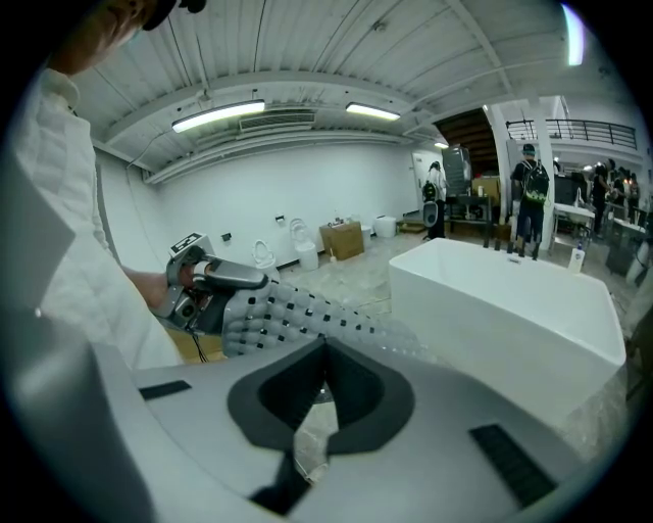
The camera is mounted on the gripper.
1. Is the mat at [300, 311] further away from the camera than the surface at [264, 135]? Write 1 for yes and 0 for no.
0
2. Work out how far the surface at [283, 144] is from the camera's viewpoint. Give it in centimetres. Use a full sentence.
In this image, the depth of the surface at [283, 144] is roughly 255.4 cm.
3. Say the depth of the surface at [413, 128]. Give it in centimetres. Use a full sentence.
Measured from the camera, the surface at [413, 128] is 276.0 cm away.
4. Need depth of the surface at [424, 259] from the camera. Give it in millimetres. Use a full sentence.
The estimated depth of the surface at [424, 259] from the camera is 1147 mm.
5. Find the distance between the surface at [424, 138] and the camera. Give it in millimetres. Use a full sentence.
The depth of the surface at [424, 138] is 3431 mm.
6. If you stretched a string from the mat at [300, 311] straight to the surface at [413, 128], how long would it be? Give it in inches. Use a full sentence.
In the real scene, the mat at [300, 311] and the surface at [413, 128] are separated by 185.0 in, point to point.
